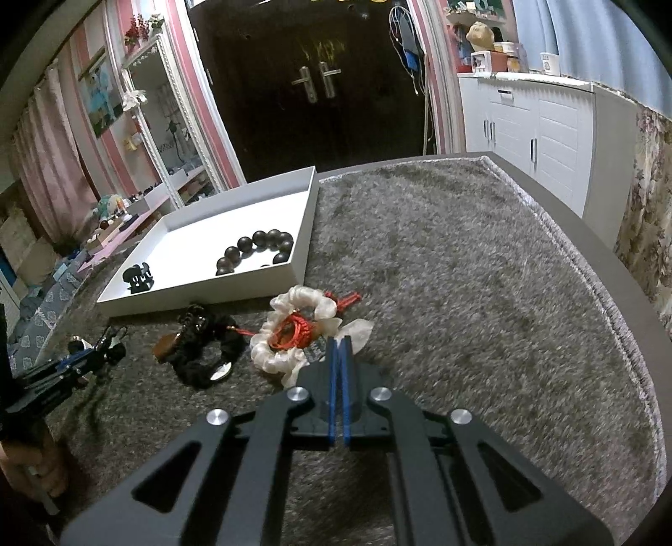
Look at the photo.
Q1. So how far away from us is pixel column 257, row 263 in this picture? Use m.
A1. 0.272 m

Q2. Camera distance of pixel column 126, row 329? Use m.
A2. 0.248 m

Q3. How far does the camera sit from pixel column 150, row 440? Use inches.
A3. 5.3 in

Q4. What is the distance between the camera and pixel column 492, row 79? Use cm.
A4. 72.2 cm

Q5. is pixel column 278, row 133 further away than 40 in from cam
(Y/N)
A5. Y

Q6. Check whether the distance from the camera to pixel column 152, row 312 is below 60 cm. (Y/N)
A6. Y

